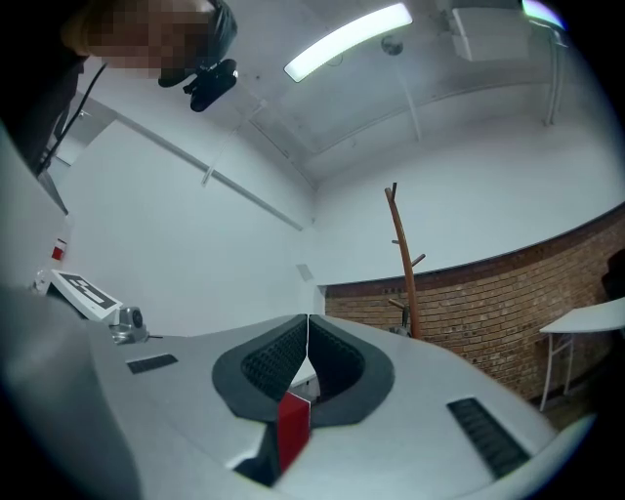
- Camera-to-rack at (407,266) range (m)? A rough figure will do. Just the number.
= 0.5
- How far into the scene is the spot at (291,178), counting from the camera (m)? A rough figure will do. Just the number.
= 2.0
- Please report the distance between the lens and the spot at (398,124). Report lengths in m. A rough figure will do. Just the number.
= 1.4
